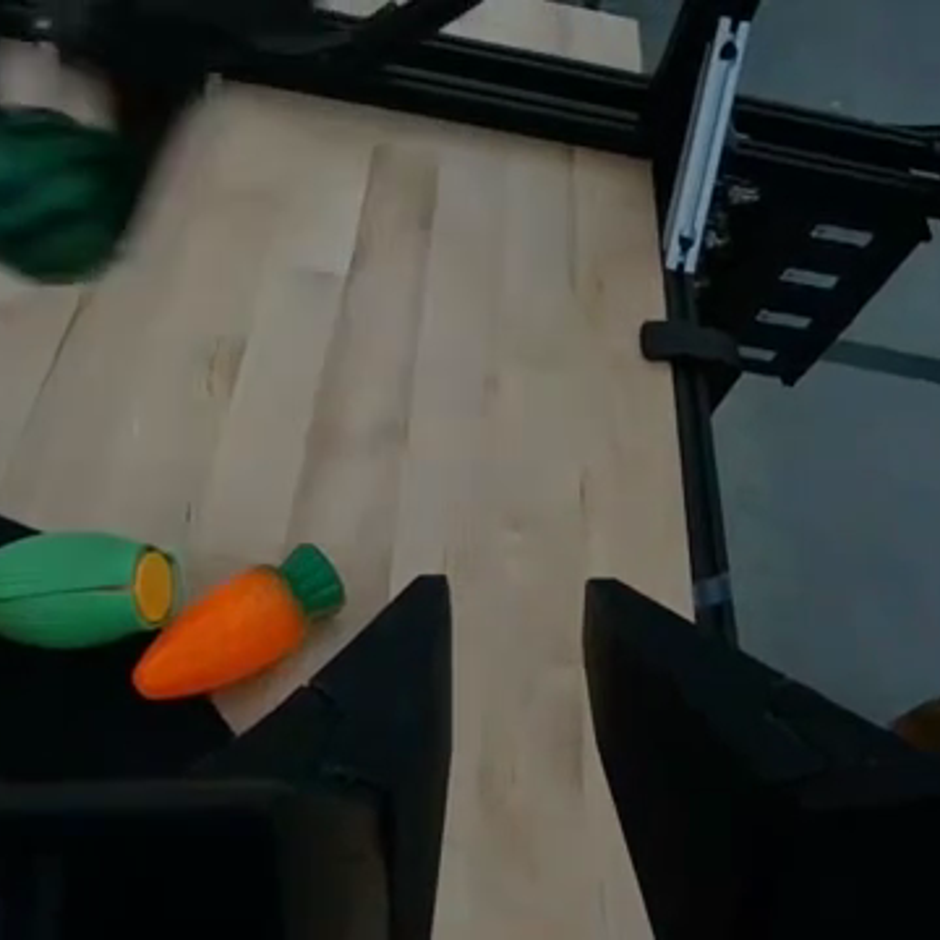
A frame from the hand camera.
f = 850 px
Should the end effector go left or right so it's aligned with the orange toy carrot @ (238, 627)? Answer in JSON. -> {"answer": "left"}
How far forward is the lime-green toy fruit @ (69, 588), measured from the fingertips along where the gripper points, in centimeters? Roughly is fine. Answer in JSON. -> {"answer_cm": 19}
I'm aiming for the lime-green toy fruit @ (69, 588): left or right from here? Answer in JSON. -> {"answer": "left"}
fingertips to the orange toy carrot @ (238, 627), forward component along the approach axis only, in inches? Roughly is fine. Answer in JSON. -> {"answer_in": 8}
